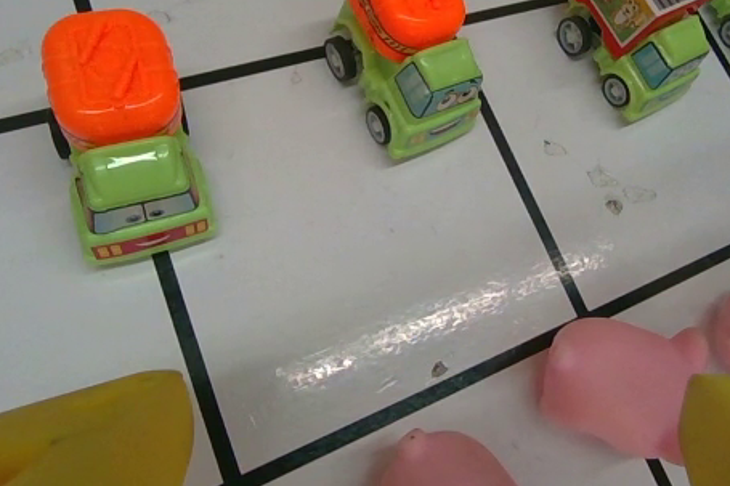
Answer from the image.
Scanning the photo from the right edge inward, does the orange-topped truck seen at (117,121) show up later than the pig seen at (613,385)? yes
Would a sideways shift to the camera's right take the gripper toward or away from the orange-topped truck? away from
Which direction of camera yaw, left or right, would take the pig farther from the middle of the image? left
